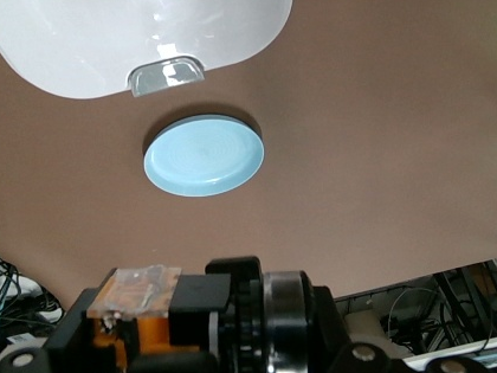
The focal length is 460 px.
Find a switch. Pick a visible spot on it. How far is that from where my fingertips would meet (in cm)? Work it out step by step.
Where the fingertips would meet: at (205, 303), depth: about 16.4 cm
Switch: at (150, 308), depth: about 13.1 cm
Forward = object depth - fingertip depth = 13.1 - 16.4 = -3.3 cm
Right of the fingertips: about -1.4 cm
Down from the fingertips: about -1.0 cm
Straight-line distance = sqrt(forward^2 + right^2 + down^2) = sqrt((-3.3)^2 + (-1.4)^2 + (-1.0)^2) = 3.7 cm
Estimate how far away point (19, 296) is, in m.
1.01
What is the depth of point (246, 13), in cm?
36.9
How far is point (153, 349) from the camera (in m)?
0.13
